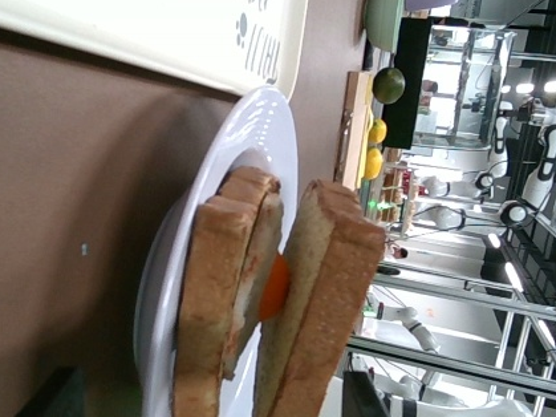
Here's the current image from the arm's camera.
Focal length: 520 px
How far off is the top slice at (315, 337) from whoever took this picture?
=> 19.8 cm
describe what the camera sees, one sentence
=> A sideways view of a tabletop with bread slices and an orange item between them on a plate, with fruit and several robot arms in the background.
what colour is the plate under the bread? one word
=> White
